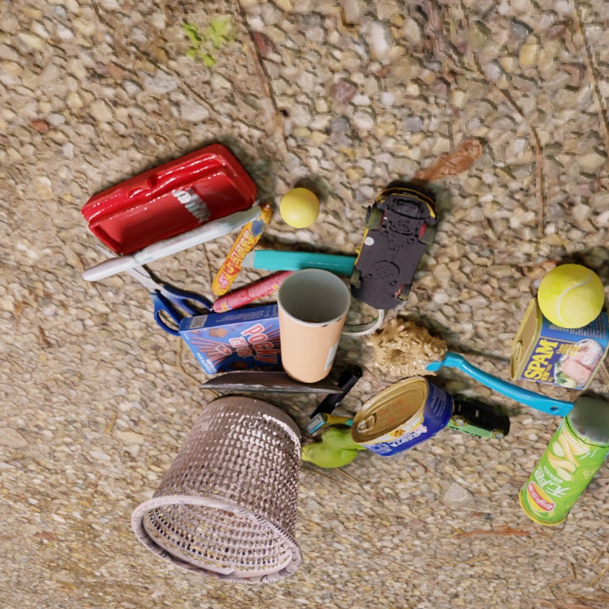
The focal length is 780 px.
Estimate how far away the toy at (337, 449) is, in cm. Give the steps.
Edge pixels: (305, 461), (349, 427)
Physical size ~ 8.0 cm
Apparent size = sqrt((349 - 305)**2 + (461 - 427)**2) = 56 px
Depth = focal length * physical size / apparent size = 780 * 8.0 / 56 = 111.4 cm
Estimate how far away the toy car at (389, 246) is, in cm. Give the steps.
Edge pixels: (409, 183), (381, 310)
Physical size ~ 13.4 cm
Apparent size = sqrt((409 - 381)**2 + (310 - 183)**2) = 130 px
Depth = focal length * physical size / apparent size = 780 * 13.4 / 130 = 80.4 cm
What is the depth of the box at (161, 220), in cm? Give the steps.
Edge pixels: (82, 277), (259, 207)
Physical size ~ 19.6 cm
Apparent size = sqrt((259 - 82)**2 + (277 - 207)**2) = 190 px
Depth = focal length * physical size / apparent size = 780 * 19.6 / 190 = 80.5 cm
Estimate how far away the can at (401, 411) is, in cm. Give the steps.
Edge pixels: (353, 441), (448, 393)
Physical size ~ 13.6 cm
Apparent size = sqrt((448 - 353)**2 + (441 - 393)**2) = 106 px
Depth = focal length * physical size / apparent size = 780 * 13.6 / 106 = 100.1 cm
